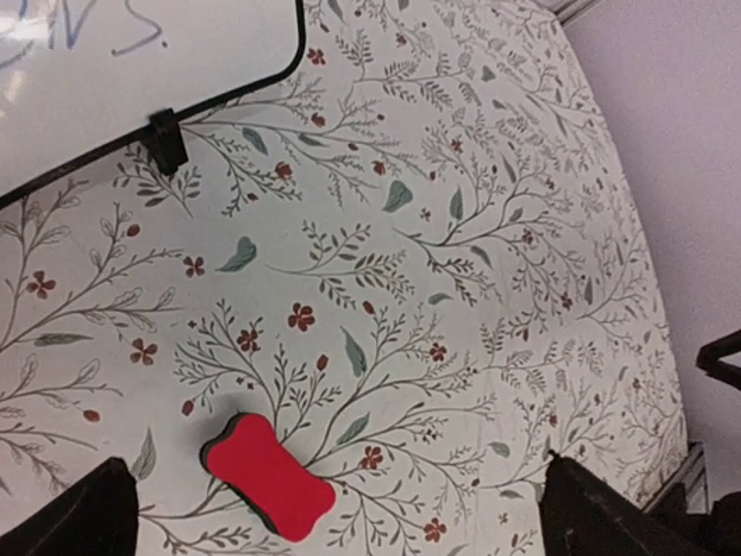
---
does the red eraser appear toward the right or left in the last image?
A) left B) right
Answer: A) left
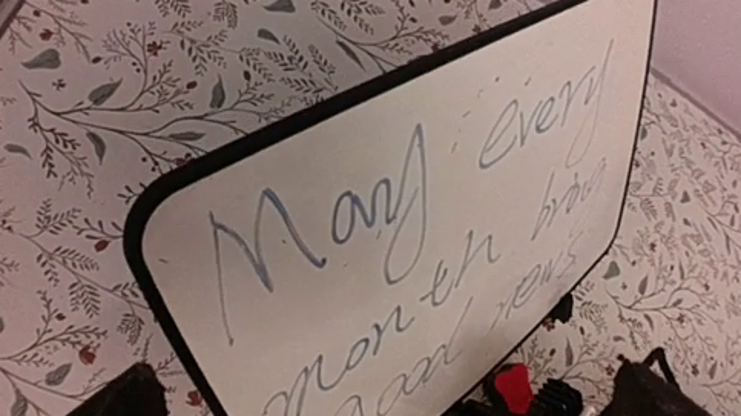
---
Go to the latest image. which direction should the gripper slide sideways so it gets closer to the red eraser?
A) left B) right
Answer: B) right
